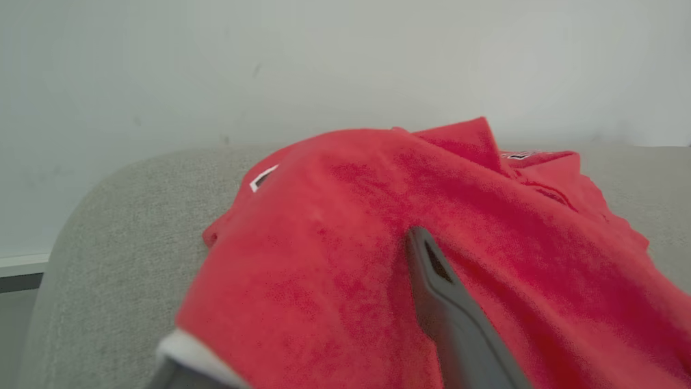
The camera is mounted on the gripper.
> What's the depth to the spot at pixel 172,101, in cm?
34.0 cm
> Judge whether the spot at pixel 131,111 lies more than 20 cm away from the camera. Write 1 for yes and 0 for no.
1
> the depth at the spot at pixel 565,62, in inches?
17.8 in
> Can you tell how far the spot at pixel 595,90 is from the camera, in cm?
50.6 cm
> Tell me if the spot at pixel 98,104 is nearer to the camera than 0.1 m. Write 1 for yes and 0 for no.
0
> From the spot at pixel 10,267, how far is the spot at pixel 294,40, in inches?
18.1 in
